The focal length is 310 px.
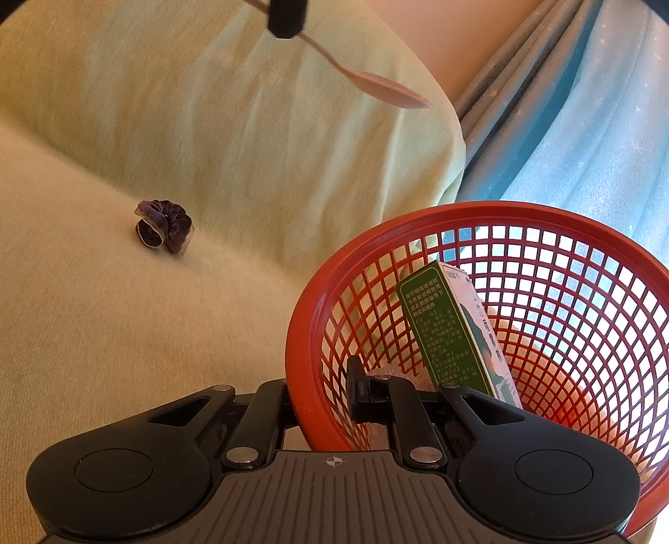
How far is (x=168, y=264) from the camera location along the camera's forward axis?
31.0 cm

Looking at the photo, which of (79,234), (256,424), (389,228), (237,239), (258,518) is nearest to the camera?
(258,518)

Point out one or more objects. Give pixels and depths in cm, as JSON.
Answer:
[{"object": "dark purple velvet scrunchie", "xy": [164, 226], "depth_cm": 28.4}]

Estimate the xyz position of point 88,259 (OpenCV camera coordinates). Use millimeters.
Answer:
(-198, -13, 221)

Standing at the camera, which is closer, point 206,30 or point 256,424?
point 256,424

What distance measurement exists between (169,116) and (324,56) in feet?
0.757

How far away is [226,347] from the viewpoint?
10.94 inches

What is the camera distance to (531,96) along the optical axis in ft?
1.596

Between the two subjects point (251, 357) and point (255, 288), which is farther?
point (255, 288)

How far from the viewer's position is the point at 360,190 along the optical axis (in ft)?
1.496

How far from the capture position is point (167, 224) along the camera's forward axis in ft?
0.945

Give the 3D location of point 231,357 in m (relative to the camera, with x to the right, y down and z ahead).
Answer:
(-0.075, 0.077, 0.271)

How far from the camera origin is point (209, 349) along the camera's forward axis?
25.8cm

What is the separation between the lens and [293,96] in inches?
14.96

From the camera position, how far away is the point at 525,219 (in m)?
0.146

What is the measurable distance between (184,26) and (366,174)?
348 mm

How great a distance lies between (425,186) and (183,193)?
1.305 feet

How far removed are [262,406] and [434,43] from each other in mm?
765
